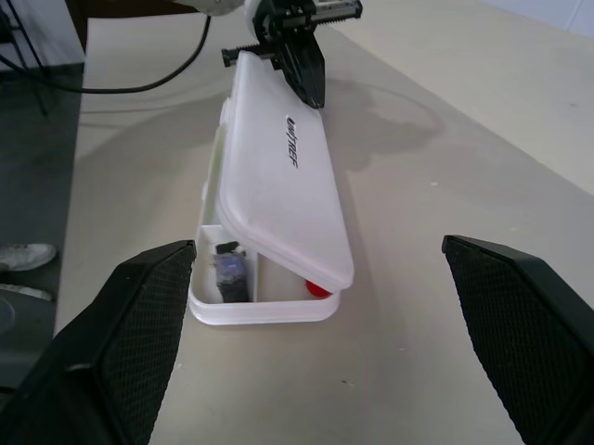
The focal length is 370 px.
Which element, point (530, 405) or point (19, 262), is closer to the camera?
point (530, 405)

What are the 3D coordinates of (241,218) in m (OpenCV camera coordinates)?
(-0.021, -0.002, 0.156)

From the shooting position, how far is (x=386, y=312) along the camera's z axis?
218 millimetres

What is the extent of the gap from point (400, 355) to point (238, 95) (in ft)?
0.59

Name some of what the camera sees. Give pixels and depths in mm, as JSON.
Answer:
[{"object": "dark marker", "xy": [229, 274], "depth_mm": 211}]

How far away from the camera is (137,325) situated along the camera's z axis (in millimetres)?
65

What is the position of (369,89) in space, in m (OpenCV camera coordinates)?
(0.092, -0.156, 0.431)

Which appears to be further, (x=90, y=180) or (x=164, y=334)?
(x=90, y=180)

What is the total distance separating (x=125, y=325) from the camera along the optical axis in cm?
6.1

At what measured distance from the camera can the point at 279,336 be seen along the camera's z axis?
21.5 centimetres

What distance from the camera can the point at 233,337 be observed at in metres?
0.21

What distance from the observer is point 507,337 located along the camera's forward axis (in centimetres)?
7.2

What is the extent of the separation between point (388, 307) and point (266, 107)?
0.15 m

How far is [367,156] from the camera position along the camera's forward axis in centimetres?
33.1

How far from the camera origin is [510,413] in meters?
0.07

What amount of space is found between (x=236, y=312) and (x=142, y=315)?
0.14 metres

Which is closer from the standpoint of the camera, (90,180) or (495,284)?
(495,284)

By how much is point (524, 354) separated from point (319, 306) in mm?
141
